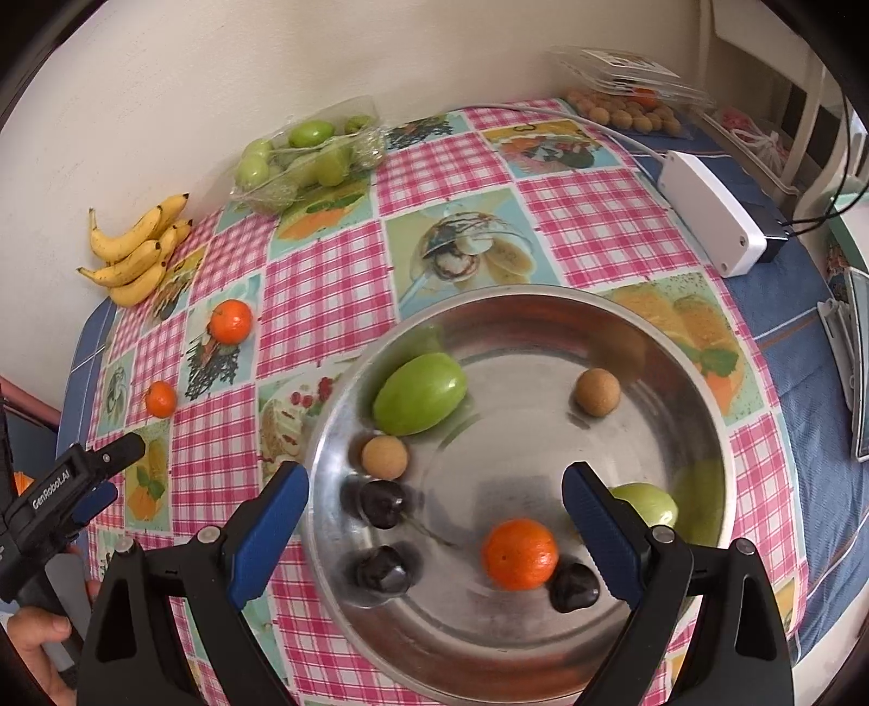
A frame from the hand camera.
Query: To bring the large green fruit at (429, 385) into the middle of the view after focusing on the dark fruit at (574, 587), should I tell the operator to pan right or left?
A. left
B. right
Result: A
Query: Facing the same way as the lens, would the dark fruit at (574, 587) be off to your right or left?
A. left
B. right
Result: B
Query: Reading the photo row by row from the top, which of the dark fruit at (574, 587) or the large green fruit at (429, 385) would you reach first?
A. the large green fruit
B. the dark fruit
Result: A
